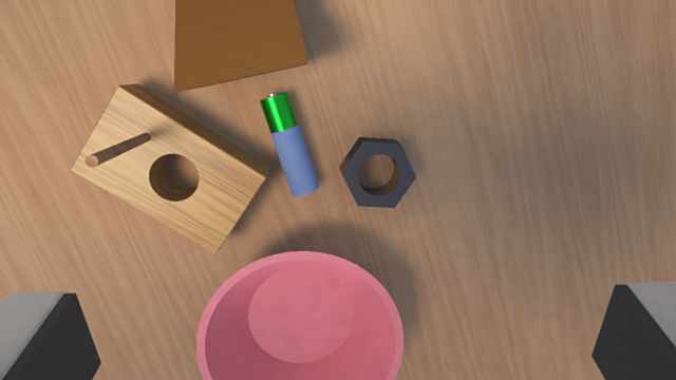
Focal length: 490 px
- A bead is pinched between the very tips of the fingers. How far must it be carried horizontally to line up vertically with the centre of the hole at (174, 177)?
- 2.6 inches
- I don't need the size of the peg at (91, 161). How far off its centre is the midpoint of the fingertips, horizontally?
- 3.0 inches
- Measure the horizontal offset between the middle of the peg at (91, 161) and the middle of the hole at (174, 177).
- 0.8 inches
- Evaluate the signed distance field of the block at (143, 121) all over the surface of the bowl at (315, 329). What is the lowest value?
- 0.6 inches
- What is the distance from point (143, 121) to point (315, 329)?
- 5.5 inches
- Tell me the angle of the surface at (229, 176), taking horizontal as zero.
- 0 deg
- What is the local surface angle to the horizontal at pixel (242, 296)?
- 61 deg
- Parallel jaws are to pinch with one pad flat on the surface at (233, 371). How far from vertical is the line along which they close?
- 62 deg
